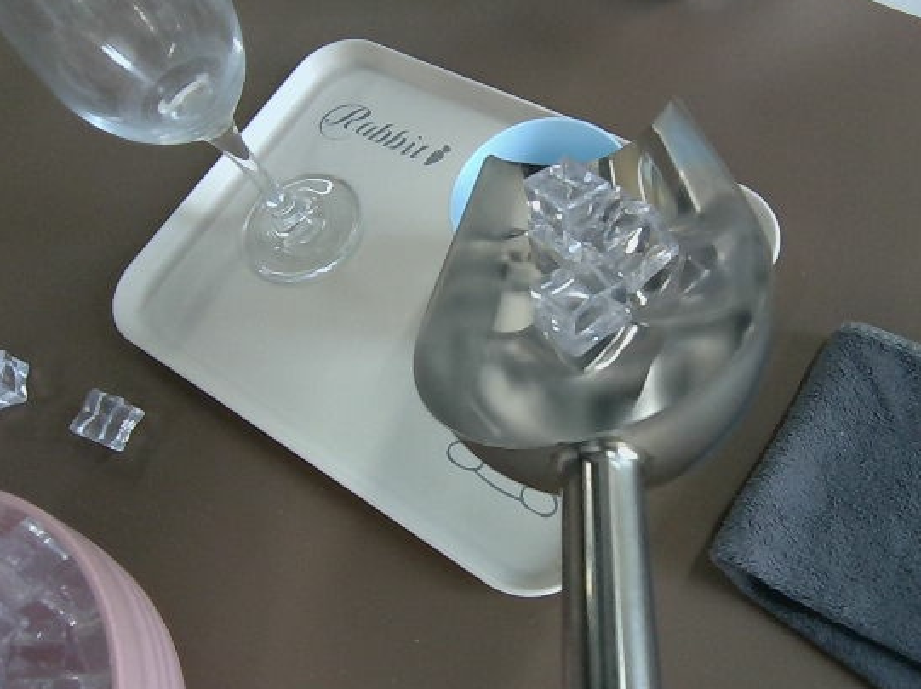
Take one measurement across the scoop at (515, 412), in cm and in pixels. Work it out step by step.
Real span ≈ 5.4 cm
Endpoints: (417, 388), (697, 457)
Apparent span = √((697 − 417)² + (457 − 388)²) = 288 px
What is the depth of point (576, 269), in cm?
15.4
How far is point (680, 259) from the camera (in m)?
0.151
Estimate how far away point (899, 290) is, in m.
0.356
